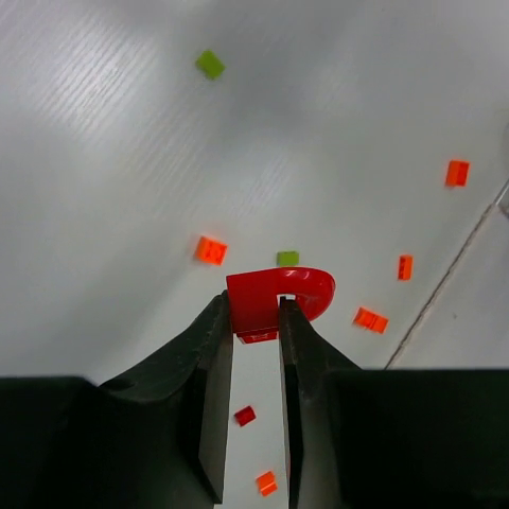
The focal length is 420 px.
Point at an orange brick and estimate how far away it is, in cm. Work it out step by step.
Pixel: (211, 251)
Edges: (197, 247), (224, 256)
Span in the image = √((224 - 197)² + (256 - 247)²) = 28 px
Actual span ≈ 2.0 cm
Distance from the camera = focal length · actual span / span in the image = 420 · 2.0 / 28 = 30.0 cm
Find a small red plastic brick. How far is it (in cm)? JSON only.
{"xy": [244, 416], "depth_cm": 35.3}
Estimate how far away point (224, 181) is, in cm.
29.7
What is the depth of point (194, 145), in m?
0.28
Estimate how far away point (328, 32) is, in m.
0.31
